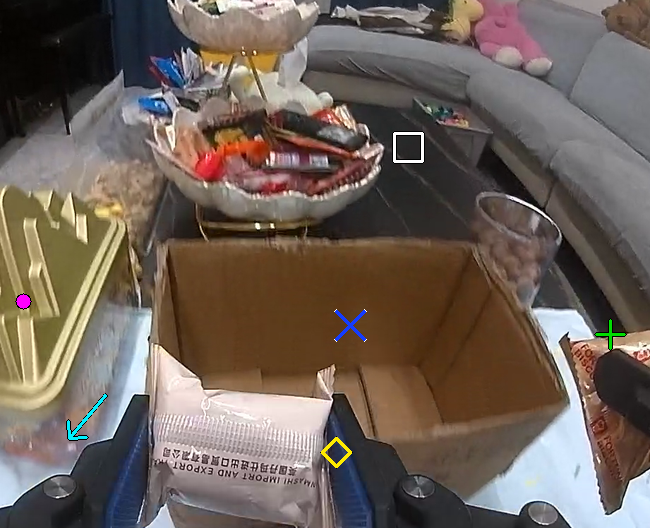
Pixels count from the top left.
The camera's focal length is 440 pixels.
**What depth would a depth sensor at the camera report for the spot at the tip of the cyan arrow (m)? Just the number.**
0.263

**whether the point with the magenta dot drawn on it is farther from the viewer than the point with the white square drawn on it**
No.

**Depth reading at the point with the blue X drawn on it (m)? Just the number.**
0.347

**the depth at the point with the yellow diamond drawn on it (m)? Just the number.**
0.091

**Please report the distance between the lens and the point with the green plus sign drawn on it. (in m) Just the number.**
1.099

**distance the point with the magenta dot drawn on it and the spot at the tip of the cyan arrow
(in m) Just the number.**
0.112

